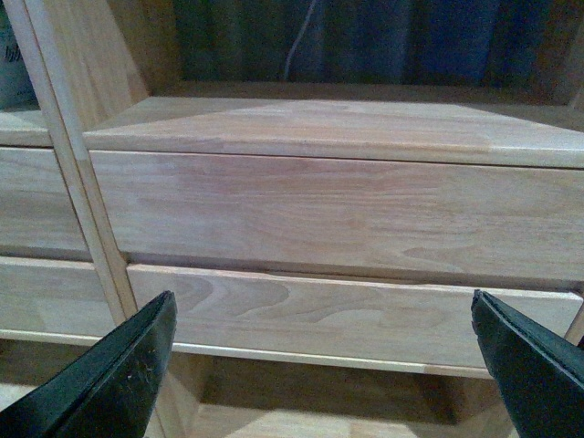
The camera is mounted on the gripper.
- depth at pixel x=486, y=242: 15.0 in
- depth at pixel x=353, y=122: 15.4 in
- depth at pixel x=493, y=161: 13.1 in
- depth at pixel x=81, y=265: 18.2 in
